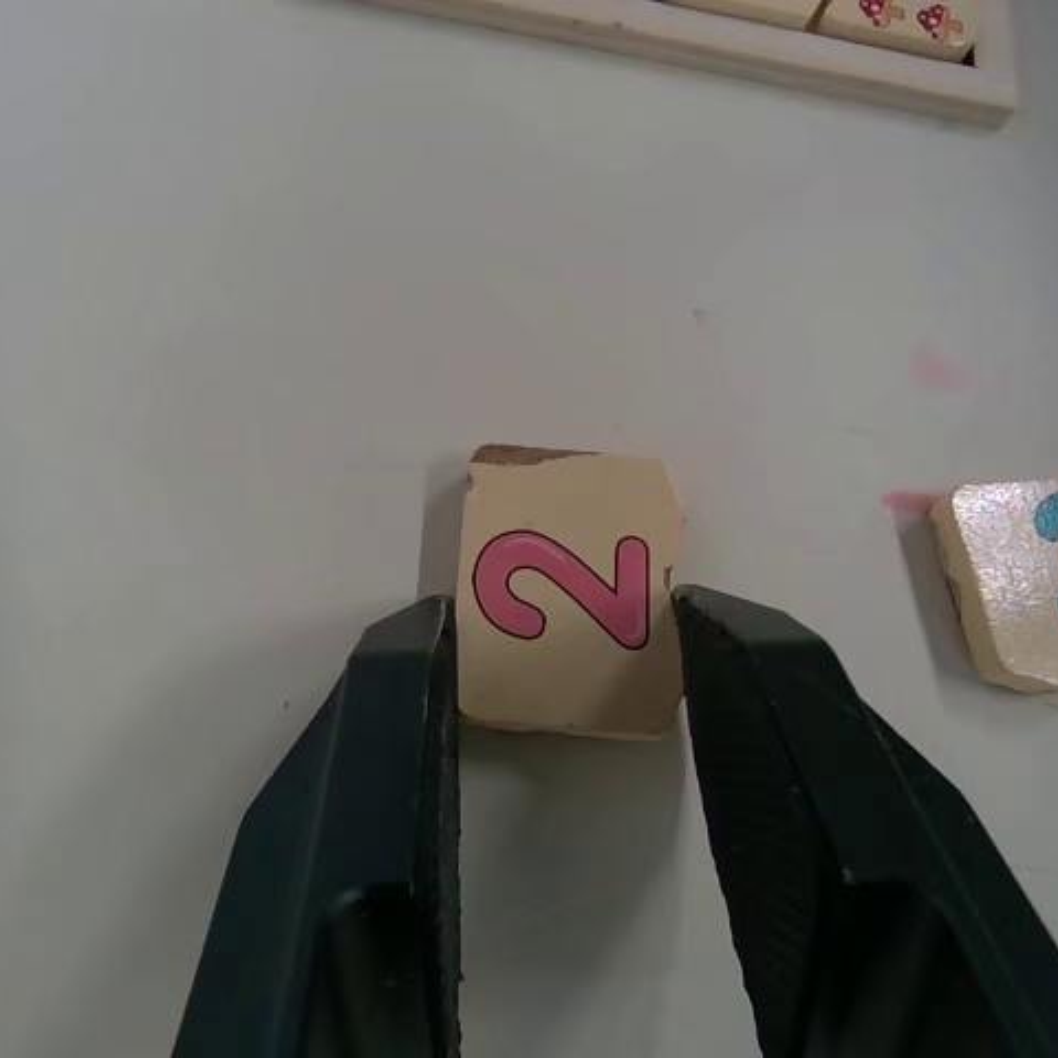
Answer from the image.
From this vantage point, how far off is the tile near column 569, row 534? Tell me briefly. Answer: The tile near column 569, row 534 lies at roughly 102 millimeters from the camera.
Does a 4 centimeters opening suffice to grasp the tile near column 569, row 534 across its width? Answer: yes
